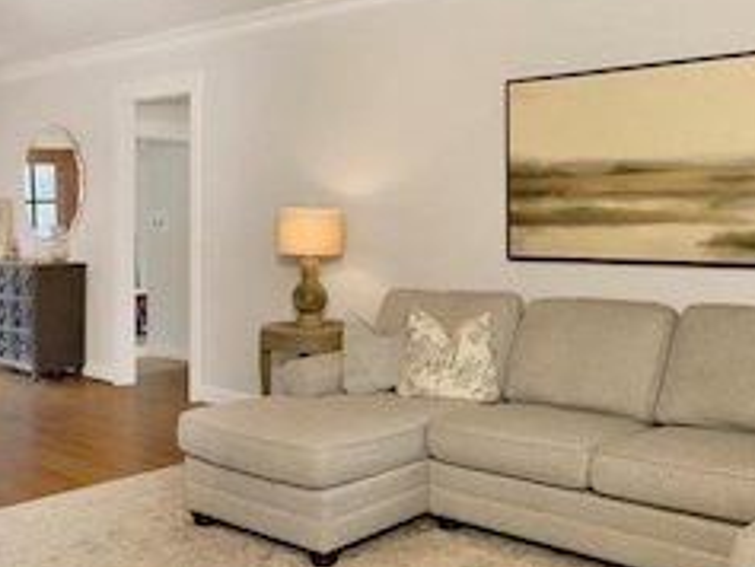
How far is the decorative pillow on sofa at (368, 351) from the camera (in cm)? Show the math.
Endpoints: (360, 320), (360, 394)
Real span ≈ 33.9 cm
Apparent span = 394 − 320 = 74 px
Focal length ≈ 940 px
Distance from the camera = focal length × real span / apparent span = 940 × 33.9 / 74 = 430.6 cm
